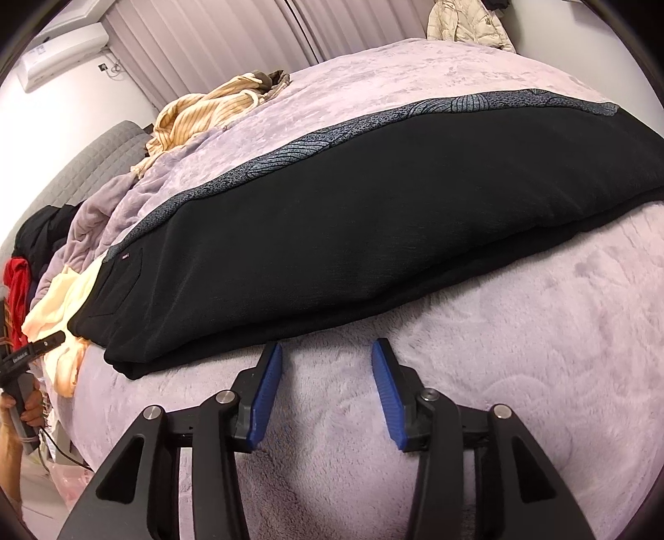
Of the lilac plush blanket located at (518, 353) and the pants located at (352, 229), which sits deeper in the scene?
the pants
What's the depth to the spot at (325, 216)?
5.6 in
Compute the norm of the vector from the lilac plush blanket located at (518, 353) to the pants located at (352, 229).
3.7 in
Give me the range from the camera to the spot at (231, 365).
4.8 in
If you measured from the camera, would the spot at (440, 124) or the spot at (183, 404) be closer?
the spot at (183, 404)
